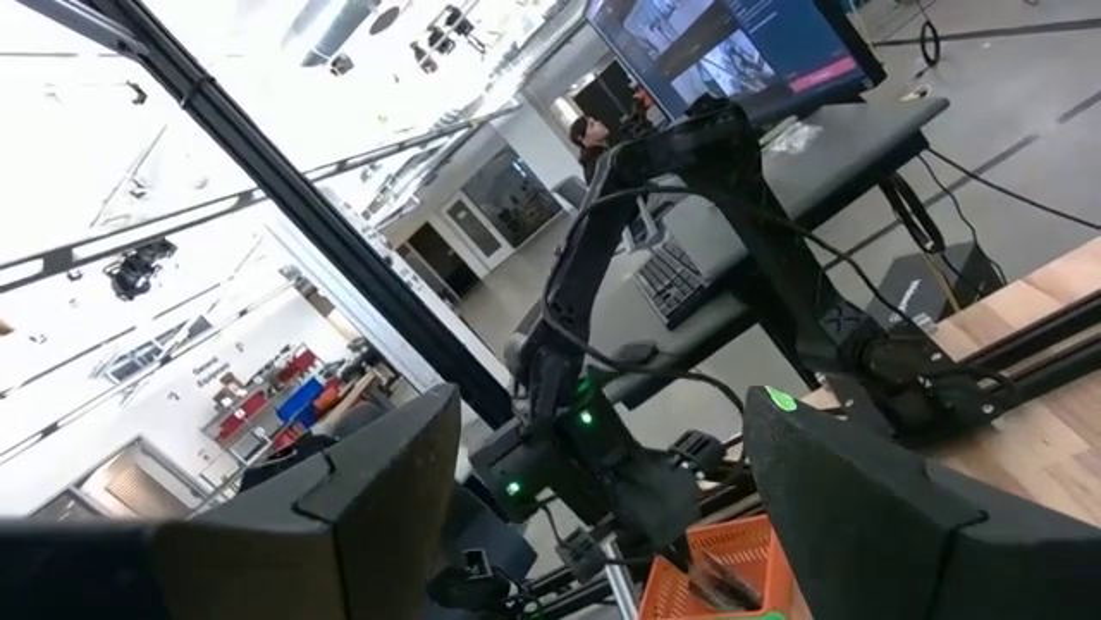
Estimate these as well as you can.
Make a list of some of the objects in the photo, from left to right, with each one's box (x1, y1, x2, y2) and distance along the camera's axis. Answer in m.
- computer monitor: [587, 0, 886, 124], 0.842 m
- black keyboard: [633, 239, 709, 329], 1.182 m
- orange plastic basket: [638, 517, 793, 620], 0.585 m
- black box: [867, 243, 1003, 329], 1.827 m

